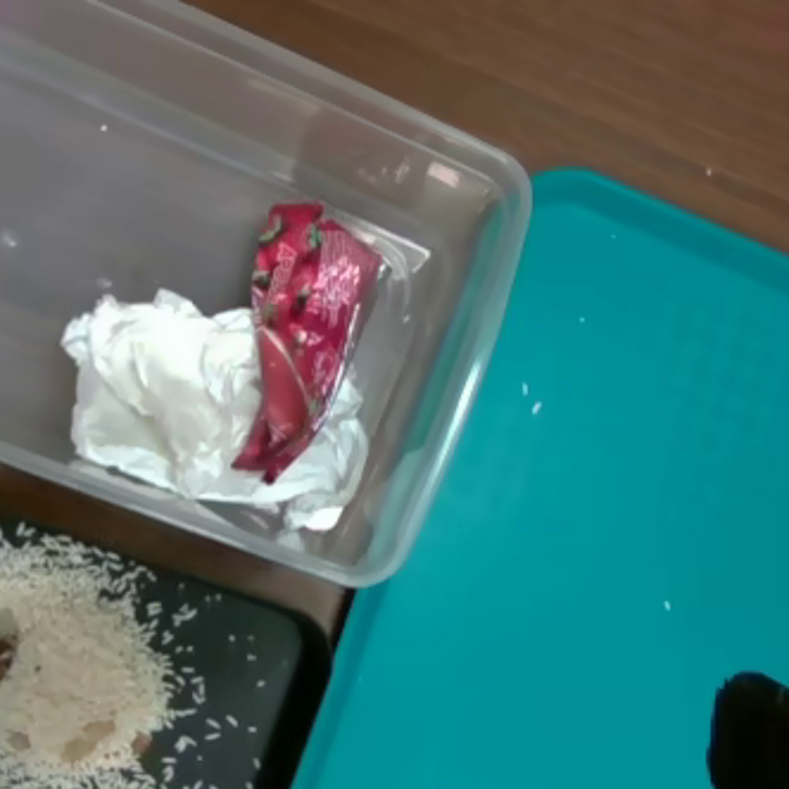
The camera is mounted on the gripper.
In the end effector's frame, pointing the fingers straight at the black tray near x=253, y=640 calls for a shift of 4.6 centimeters left and 19.0 centimeters down.
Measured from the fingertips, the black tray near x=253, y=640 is 30.0 centimeters away.
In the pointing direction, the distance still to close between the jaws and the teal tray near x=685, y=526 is 28.3 centimeters.
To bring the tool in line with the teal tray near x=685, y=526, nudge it right.
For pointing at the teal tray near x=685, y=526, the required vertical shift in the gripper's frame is down.
